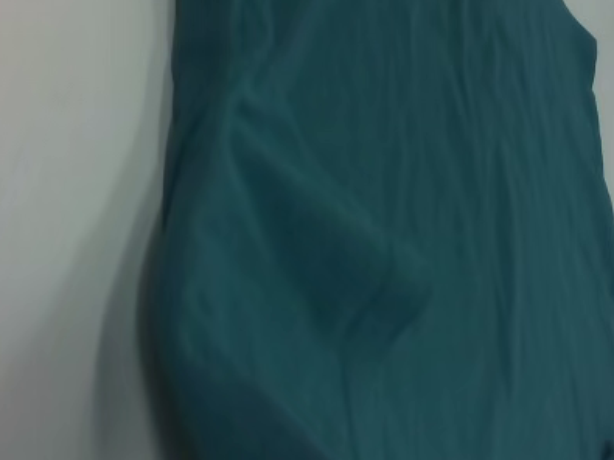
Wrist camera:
Operator: How far into the scene is the point at (x=603, y=199), counting from the camera?
Robot: about 69.9 cm
Operator: Camera distance of the point at (x=286, y=90)?
Robot: about 30.5 cm
Operator: Say which is nearer to the lens: the point at (x=611, y=330) or the point at (x=450, y=334).
Robot: the point at (x=450, y=334)
Operator: So how far is the point at (x=450, y=334) from the point at (x=611, y=330)?
Robot: about 28.2 cm
Operator: dist the point at (x=5, y=344) to the point at (x=603, y=199)?
Robot: about 58.7 cm
